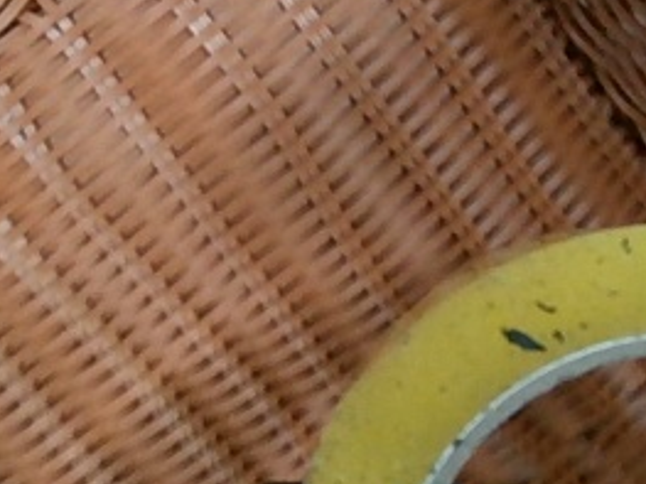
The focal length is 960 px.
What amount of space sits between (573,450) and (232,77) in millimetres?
136

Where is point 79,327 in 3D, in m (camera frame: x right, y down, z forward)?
(-0.059, 0.021, 0.240)

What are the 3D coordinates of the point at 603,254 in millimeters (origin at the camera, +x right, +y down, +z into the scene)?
(40, 2, 132)

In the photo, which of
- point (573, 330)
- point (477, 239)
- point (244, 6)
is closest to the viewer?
point (573, 330)

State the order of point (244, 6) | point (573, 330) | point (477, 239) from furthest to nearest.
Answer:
1. point (477, 239)
2. point (244, 6)
3. point (573, 330)

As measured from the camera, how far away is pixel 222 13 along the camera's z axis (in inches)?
8.72

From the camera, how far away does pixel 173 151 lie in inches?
9.07

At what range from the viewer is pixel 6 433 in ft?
0.806

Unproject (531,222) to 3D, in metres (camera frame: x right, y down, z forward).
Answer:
(0.054, -0.005, 0.243)

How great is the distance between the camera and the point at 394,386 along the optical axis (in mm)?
132

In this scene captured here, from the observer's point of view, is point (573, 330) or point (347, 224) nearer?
point (573, 330)

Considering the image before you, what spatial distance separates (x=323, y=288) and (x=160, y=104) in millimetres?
60

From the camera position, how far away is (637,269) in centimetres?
13.1

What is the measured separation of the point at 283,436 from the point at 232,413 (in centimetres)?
1.5

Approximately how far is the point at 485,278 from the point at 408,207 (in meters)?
0.106

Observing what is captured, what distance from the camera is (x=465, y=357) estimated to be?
5.19 inches

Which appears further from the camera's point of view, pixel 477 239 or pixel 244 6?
pixel 477 239

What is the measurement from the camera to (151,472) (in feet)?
0.828

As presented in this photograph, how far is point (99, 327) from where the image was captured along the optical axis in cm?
24.0

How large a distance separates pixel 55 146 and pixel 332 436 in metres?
0.124

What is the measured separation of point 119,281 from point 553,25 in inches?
4.86

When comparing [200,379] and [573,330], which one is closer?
[573,330]

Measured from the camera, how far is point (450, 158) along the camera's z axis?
0.776 ft
